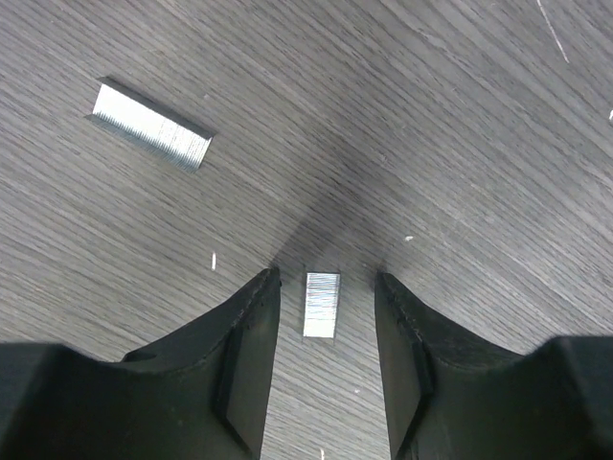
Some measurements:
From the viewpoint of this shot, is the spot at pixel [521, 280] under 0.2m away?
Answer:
yes
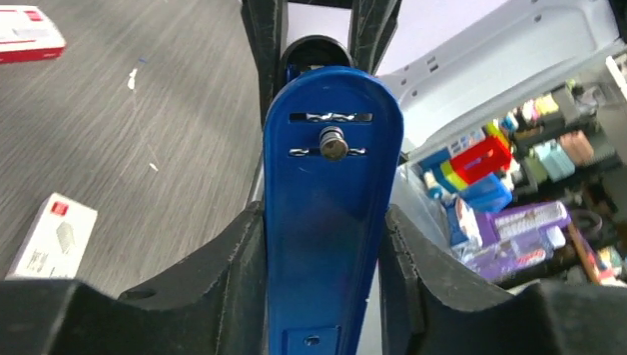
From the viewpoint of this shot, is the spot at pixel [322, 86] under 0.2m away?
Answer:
yes
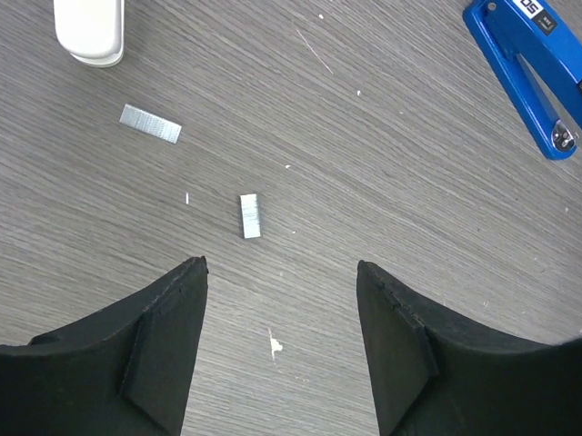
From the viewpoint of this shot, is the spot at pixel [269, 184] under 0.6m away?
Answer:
yes
